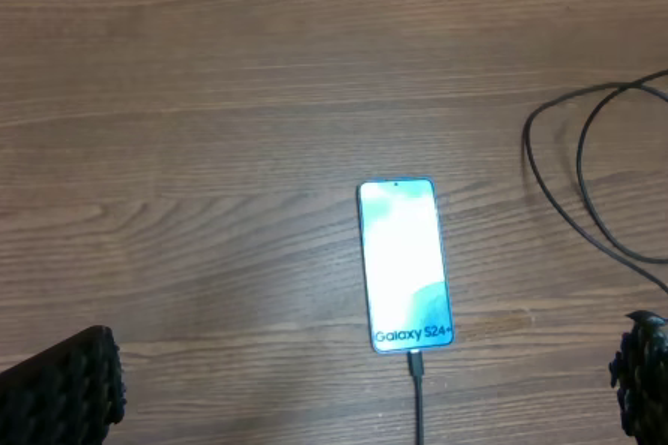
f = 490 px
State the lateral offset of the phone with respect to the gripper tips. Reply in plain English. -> With respect to the gripper tips, the lateral displacement of the phone is 2 in right.
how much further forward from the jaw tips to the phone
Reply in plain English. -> Only counting the approach direction, the phone is forward of the fingertip plane by 12 in.
